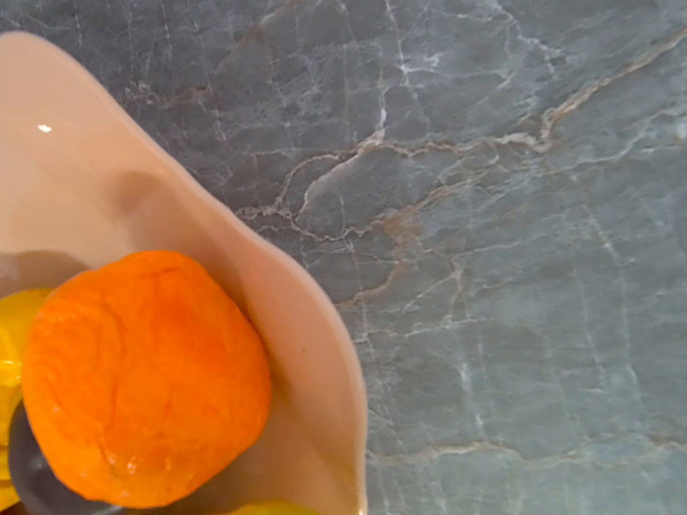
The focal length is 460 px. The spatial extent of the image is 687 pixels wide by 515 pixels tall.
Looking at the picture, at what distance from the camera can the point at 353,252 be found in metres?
0.162

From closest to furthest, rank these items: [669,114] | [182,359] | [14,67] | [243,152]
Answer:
[182,359] → [14,67] → [669,114] → [243,152]

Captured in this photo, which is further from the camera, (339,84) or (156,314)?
(339,84)

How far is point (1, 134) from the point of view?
133 mm

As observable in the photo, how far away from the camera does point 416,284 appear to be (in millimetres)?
158

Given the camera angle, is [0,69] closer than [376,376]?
Yes

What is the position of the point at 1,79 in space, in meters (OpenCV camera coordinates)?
(-0.097, -0.048, 0.124)

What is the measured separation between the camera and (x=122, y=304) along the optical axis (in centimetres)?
9.8

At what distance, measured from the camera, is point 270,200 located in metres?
0.168

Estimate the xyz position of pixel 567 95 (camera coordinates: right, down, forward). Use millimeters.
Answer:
(63, -43, 151)

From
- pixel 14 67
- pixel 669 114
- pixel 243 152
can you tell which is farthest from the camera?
pixel 243 152

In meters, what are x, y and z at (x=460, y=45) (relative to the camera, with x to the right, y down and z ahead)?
(0.034, -0.060, 0.157)

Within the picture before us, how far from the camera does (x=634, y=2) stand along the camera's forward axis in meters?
0.149

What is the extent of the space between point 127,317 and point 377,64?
0.112 metres

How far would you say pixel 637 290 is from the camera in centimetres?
14.7

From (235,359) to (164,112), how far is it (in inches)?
4.38

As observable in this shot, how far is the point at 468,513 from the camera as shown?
0.153 meters

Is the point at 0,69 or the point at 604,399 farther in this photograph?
the point at 604,399

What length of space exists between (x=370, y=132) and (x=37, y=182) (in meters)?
0.110

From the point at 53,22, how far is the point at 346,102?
0.130 m

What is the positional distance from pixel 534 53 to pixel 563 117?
20mm

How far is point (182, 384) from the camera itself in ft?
0.321

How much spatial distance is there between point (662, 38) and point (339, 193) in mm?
96
